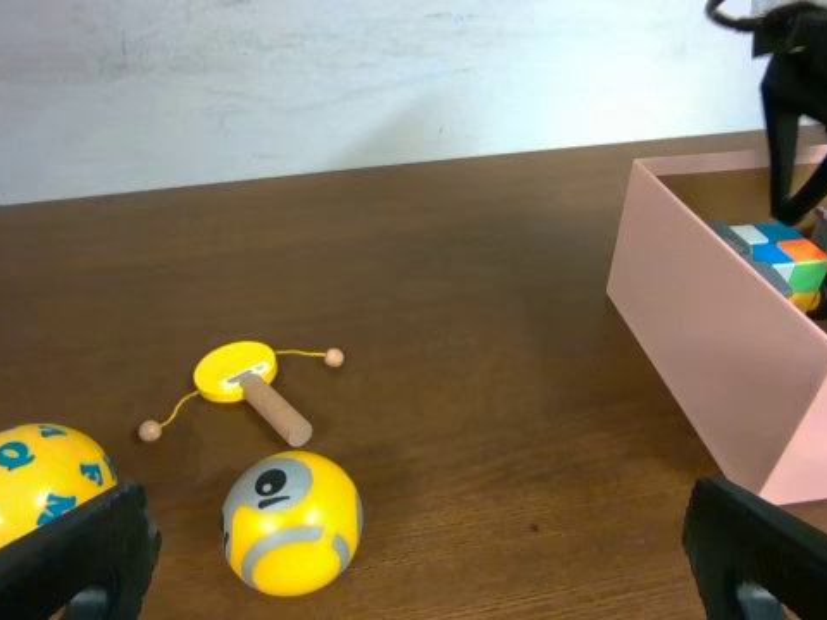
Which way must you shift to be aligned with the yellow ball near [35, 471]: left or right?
Left.

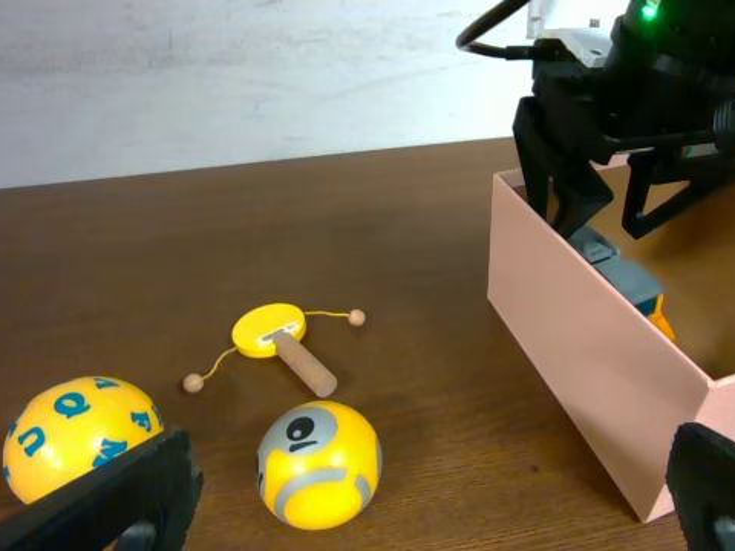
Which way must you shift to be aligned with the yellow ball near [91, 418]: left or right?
Left.

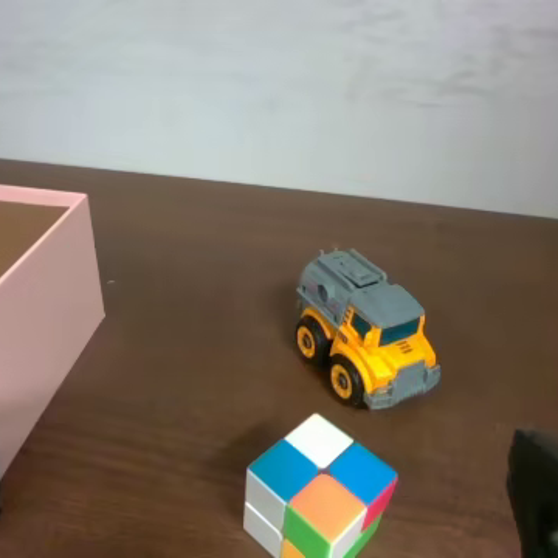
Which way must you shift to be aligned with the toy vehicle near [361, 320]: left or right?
Right.

